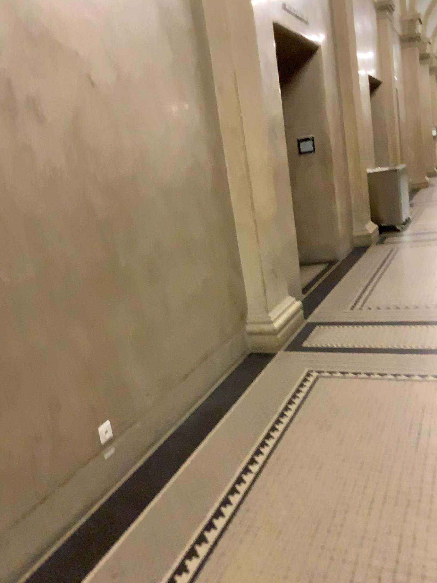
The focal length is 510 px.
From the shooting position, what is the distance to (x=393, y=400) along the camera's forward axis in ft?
9.63

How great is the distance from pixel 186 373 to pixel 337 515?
1.41 metres

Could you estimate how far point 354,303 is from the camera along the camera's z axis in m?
4.83

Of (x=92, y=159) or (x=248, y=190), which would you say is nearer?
(x=92, y=159)

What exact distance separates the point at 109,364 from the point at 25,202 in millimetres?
889

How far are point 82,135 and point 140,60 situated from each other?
75 centimetres

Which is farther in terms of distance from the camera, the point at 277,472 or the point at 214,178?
the point at 214,178

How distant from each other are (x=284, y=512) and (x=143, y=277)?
1402mm

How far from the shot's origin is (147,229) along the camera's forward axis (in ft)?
9.46

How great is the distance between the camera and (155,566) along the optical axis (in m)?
1.94

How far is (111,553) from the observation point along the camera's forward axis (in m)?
2.05

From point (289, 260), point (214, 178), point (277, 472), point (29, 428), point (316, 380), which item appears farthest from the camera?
point (289, 260)

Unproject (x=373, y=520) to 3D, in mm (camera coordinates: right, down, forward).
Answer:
(607, 894, 2003)

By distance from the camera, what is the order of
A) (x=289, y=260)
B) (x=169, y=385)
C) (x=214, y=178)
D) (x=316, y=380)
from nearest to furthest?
(x=169, y=385) → (x=316, y=380) → (x=214, y=178) → (x=289, y=260)

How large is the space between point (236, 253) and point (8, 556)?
2.52 metres

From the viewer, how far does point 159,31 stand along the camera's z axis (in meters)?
3.05

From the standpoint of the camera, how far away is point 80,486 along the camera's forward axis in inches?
91.7

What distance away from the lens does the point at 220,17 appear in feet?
11.5

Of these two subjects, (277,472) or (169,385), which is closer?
(277,472)

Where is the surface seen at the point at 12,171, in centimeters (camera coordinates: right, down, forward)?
(-82, -48, 202)

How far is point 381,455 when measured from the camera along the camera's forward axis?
2.42 meters

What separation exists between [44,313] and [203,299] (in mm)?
1446

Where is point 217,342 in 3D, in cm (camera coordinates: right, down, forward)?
(-1, 36, 363)
